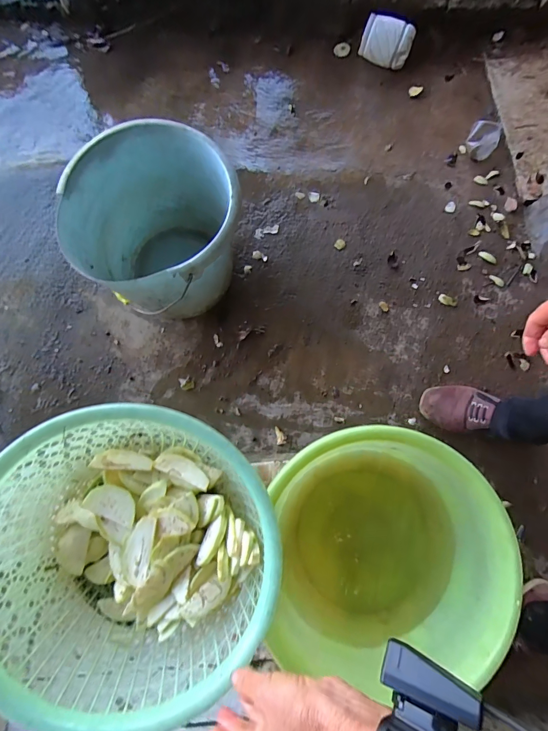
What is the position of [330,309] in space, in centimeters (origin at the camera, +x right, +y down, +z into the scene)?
(13.4, -13.4, 85.0)

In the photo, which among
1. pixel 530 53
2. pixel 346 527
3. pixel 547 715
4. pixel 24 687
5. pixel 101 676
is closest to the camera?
pixel 24 687

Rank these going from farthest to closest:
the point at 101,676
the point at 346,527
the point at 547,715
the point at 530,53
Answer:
the point at 530,53 > the point at 547,715 > the point at 346,527 > the point at 101,676

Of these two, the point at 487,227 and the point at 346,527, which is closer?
the point at 346,527

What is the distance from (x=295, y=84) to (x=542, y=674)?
152.2cm

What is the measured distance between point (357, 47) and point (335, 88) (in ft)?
0.45

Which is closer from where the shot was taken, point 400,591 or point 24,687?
point 24,687

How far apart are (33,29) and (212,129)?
67.1cm

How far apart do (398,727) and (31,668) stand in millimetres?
379

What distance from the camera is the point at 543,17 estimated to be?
3.069 feet

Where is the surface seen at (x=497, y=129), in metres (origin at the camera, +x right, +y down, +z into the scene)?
(0.562, -0.593, 0.900)

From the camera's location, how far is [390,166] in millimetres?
923

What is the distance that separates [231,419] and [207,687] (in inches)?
19.15

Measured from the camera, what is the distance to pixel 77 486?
0.47 m

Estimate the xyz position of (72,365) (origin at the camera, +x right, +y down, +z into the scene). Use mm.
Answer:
(-464, 1, 822)

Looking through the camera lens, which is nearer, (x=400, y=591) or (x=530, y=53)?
(x=400, y=591)

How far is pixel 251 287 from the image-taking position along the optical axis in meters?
0.85

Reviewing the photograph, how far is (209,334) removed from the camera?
33.12 inches

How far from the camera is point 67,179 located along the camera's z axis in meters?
0.59

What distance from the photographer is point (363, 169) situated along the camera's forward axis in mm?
915

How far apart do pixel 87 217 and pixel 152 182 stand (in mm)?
151

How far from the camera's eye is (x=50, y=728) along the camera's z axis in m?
0.35

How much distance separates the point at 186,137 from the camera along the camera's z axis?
61.3cm
